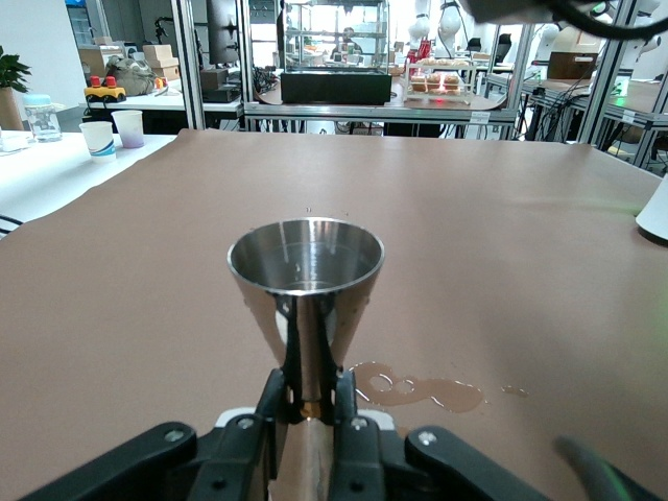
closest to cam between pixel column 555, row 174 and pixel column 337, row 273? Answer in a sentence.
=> It looks like pixel column 337, row 273 is nearer.
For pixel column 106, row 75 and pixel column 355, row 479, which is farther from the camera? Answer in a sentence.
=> Pixel column 106, row 75 is the more distant one.
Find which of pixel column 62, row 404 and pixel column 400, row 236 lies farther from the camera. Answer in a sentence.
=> It's pixel column 400, row 236.
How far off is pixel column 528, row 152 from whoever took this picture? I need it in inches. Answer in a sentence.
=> That's 42.8 inches.
